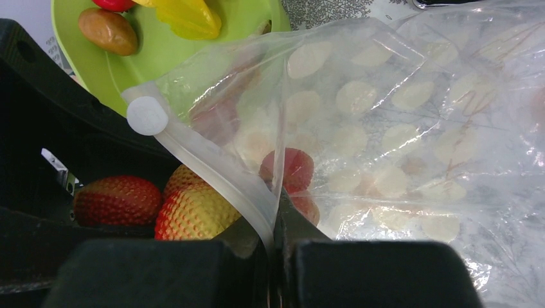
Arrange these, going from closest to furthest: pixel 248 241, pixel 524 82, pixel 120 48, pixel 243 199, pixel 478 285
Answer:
1. pixel 248 241
2. pixel 243 199
3. pixel 524 82
4. pixel 478 285
5. pixel 120 48

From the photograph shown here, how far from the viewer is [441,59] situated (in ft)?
0.819

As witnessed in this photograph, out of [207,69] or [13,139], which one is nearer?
[13,139]

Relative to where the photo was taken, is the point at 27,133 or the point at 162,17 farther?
the point at 162,17

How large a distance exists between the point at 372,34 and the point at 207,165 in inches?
9.64

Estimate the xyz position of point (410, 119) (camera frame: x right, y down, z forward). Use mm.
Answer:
(130, -36, 266)

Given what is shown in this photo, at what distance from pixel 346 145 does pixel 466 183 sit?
4.52 inches

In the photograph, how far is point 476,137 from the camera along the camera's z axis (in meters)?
0.244

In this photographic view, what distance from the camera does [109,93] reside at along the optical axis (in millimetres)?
408

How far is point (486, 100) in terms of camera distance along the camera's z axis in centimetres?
23.7

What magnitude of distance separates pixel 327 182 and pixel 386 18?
17.4 cm

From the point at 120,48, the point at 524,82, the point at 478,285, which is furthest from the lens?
the point at 120,48

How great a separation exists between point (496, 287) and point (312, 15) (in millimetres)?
319

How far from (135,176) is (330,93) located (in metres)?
0.225

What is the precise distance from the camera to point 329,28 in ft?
0.946

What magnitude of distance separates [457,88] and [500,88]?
31mm

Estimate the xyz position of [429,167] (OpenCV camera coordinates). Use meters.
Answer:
(0.147, 0.009, 0.263)

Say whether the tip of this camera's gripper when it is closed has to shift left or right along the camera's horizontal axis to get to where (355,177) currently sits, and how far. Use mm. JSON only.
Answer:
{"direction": "right", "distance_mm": 87}

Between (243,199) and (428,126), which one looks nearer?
(243,199)

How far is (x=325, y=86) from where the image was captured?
11.87 inches

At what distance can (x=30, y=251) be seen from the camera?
0.075 meters

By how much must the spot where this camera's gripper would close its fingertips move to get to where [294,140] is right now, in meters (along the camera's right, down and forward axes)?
(0.022, -0.037, 0.157)

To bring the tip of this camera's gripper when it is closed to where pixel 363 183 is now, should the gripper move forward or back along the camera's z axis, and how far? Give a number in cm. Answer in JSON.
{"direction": "forward", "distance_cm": 14.5}

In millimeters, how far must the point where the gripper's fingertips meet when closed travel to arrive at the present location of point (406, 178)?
181

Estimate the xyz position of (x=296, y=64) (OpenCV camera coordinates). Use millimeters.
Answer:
(23, -101, 301)

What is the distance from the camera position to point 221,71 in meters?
0.287

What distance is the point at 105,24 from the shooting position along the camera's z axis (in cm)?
39.0
